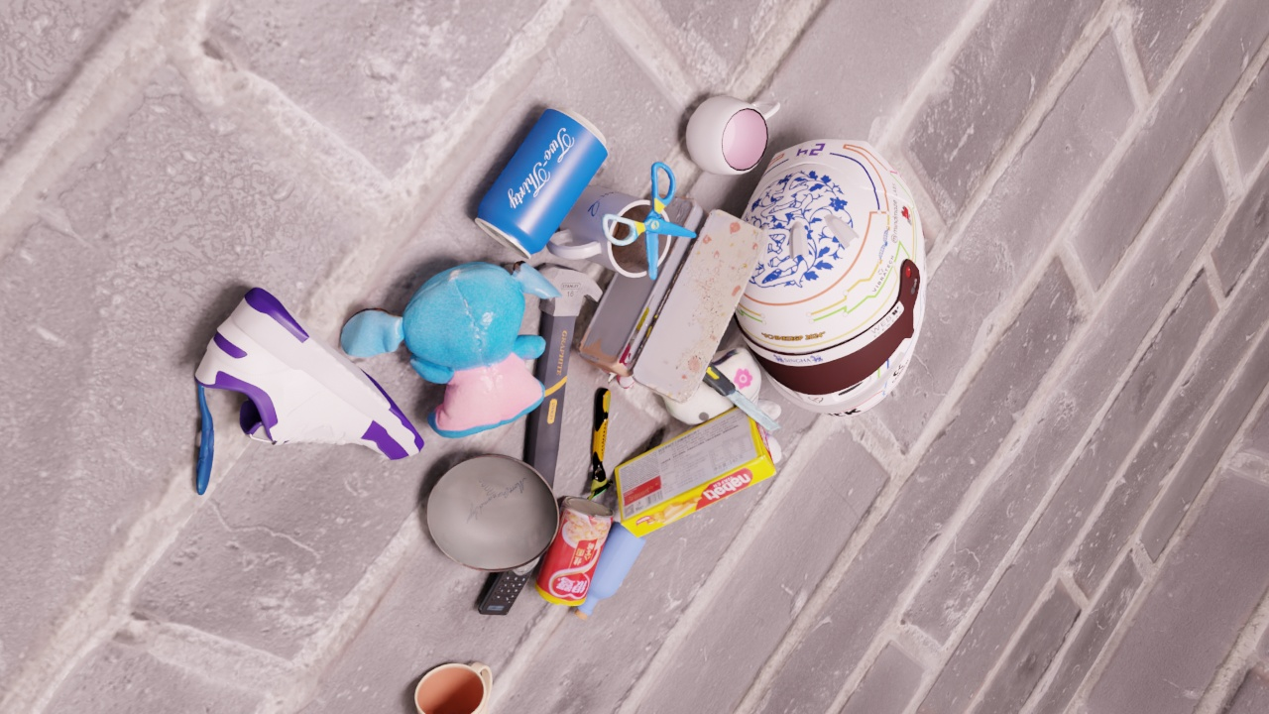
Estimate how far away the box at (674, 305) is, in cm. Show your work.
Edges: (722, 210), (637, 383)
Physical span across the view ≈ 21.5 cm
Span in the image = √((722 − 637)² + (383 − 210)²) = 193 px
Focal length ≈ 910 px
Depth = focal length × physical span / span in the image = 910 × 21.5 / 193 = 101.4 cm
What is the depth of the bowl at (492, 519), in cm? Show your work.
Edges: (425, 513), (558, 513)
Physical span across the view ≈ 15.2 cm
Span in the image = 558 − 425 = 133 px
Depth = focal length × physical span / span in the image = 910 × 15.2 / 133 = 104.0 cm
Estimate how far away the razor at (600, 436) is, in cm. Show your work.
Edges: (603, 387), (598, 495)
Physical span across the view ≈ 13.5 cm
Span in the image = √((603 − 598)² + (495 − 387)²) = 108 px
Depth = focal length × physical span / span in the image = 910 × 13.5 / 108 = 113.8 cm
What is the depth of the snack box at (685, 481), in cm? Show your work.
Edges: (616, 506), (765, 437)
Physical span across the view ≈ 20.4 cm
Span in the image = √((765 − 616)² + (506 − 437)²) = 164 px
Depth = focal length × physical span / span in the image = 910 × 20.4 / 164 = 113.2 cm
